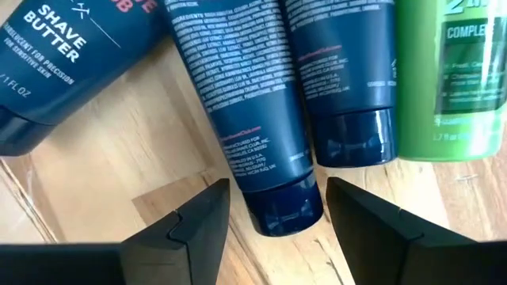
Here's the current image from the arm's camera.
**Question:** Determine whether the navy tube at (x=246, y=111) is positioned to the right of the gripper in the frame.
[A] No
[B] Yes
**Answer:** A

